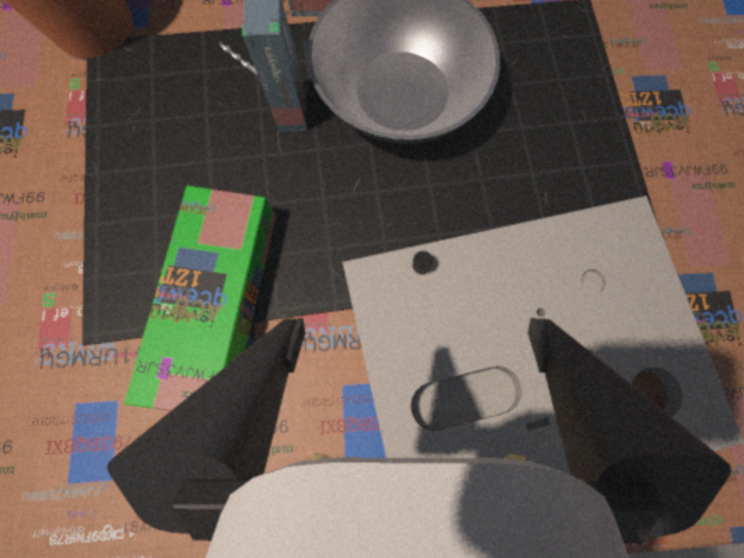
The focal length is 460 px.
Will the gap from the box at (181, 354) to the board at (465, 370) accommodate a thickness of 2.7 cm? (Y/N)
Y.
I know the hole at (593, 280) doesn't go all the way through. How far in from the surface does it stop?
0.5 cm.
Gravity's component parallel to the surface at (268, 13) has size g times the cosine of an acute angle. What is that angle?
90 deg.
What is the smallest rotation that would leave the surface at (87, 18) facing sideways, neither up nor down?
9 deg.
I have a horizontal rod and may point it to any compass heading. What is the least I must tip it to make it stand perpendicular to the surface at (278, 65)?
0 deg.
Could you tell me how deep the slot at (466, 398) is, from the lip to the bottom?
1.5 cm.
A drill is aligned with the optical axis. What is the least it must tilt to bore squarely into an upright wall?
73 deg.
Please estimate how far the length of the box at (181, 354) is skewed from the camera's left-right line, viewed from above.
81 deg.
